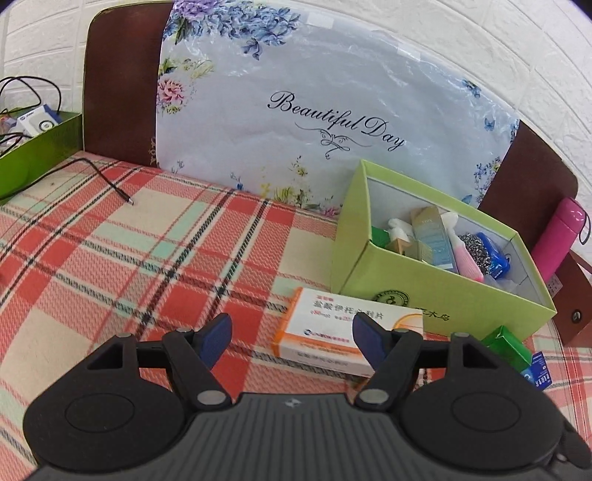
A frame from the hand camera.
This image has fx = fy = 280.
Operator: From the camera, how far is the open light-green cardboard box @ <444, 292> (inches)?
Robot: 8.6 in
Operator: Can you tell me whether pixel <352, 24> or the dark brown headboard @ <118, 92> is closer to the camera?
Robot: pixel <352, 24>
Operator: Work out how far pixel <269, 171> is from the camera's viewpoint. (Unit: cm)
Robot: 36.5 cm
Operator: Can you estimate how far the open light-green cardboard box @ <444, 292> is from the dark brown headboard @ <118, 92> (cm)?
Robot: 48.9 cm
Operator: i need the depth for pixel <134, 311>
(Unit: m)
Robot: 0.203 m
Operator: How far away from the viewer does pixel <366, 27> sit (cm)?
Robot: 23.7 cm
